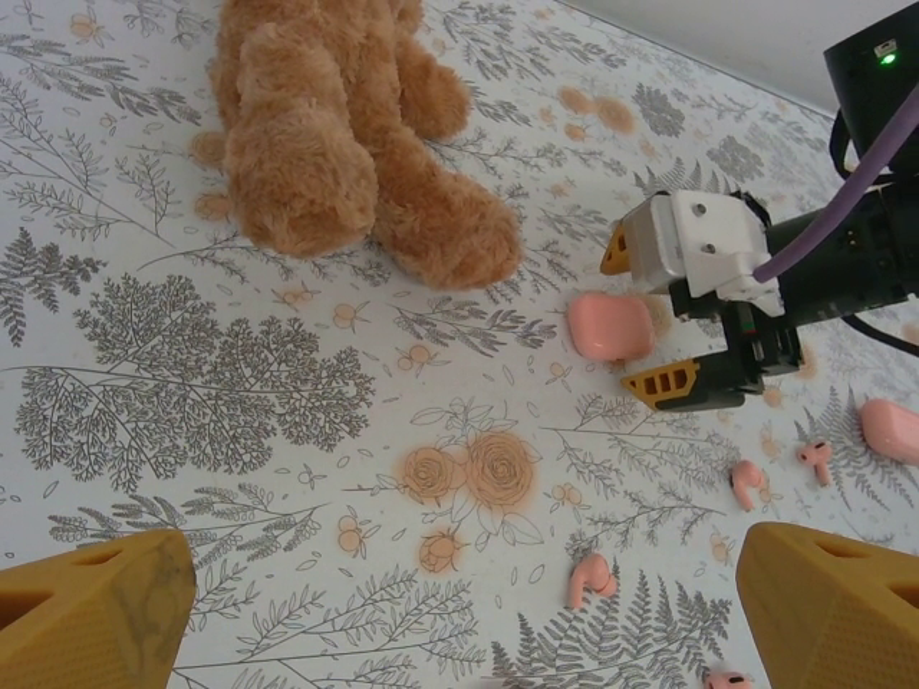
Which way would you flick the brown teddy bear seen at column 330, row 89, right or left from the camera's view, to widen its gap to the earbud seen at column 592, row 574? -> Left.
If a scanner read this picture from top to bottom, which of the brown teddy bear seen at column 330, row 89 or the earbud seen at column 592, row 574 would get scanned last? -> The earbud.
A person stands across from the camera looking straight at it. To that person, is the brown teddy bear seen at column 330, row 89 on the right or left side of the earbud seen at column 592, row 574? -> Right.
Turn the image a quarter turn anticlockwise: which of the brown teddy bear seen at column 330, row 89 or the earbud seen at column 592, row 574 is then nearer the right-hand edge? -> The earbud.
